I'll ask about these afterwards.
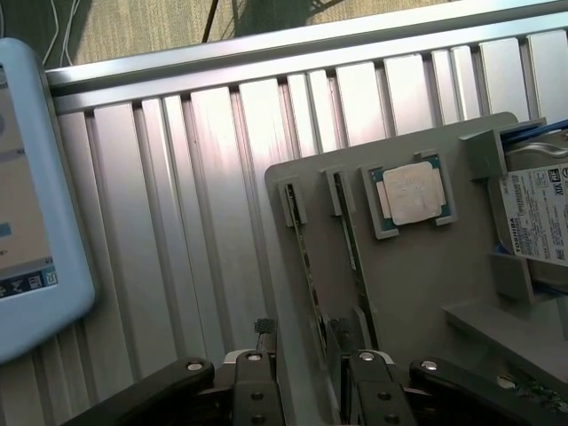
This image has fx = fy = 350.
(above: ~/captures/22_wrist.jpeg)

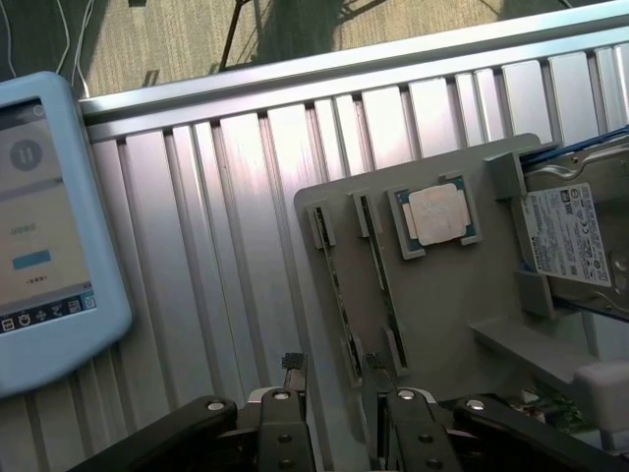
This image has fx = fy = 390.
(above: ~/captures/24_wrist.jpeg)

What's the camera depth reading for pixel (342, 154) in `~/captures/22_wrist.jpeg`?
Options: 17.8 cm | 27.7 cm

27.7 cm

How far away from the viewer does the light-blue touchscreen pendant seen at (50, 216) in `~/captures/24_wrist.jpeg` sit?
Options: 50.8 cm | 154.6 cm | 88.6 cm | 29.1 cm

29.1 cm

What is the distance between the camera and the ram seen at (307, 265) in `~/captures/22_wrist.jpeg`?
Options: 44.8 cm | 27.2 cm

27.2 cm

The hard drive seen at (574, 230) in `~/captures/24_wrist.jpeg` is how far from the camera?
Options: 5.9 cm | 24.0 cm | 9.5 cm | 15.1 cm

24.0 cm

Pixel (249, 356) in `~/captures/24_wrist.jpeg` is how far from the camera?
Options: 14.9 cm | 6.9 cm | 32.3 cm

32.3 cm

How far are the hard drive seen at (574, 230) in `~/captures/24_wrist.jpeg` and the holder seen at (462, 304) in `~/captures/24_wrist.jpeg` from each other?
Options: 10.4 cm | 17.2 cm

10.4 cm

